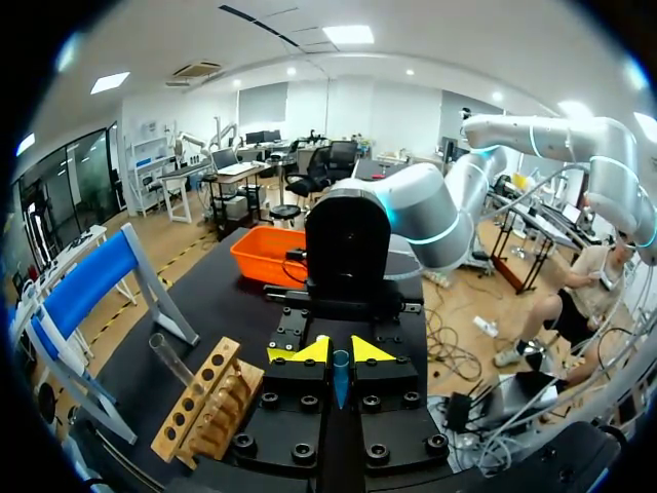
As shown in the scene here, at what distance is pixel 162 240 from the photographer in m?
2.163

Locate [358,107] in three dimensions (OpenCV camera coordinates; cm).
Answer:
(43.1, -334.7, 403.2)

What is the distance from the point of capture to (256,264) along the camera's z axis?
519 mm

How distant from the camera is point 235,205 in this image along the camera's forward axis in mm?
2373

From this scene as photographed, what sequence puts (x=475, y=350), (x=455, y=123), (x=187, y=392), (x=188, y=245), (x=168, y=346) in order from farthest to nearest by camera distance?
1. (x=455, y=123)
2. (x=188, y=245)
3. (x=475, y=350)
4. (x=187, y=392)
5. (x=168, y=346)

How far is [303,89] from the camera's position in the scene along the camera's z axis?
414.1 centimetres

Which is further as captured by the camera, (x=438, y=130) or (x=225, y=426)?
(x=438, y=130)

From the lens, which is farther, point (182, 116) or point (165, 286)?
point (182, 116)

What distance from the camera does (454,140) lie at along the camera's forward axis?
389.5 centimetres

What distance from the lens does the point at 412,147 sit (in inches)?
168.57

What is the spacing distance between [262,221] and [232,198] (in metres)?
0.509

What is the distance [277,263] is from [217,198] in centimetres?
228.2

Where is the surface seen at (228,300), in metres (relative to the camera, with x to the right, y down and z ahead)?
(-0.277, 0.108, 0.488)

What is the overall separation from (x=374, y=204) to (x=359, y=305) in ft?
0.263

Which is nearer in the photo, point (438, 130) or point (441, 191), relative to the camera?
point (441, 191)

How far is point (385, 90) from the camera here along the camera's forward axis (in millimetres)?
3703

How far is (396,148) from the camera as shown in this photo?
436.7 cm

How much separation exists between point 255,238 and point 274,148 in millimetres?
4968

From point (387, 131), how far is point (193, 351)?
5.077 m

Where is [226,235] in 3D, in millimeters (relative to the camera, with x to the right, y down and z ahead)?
(-1288, -245, 2247)

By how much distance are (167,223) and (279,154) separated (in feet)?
6.838

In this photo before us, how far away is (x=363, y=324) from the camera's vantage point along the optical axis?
1.527ft

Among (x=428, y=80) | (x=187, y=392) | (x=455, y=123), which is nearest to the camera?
(x=187, y=392)
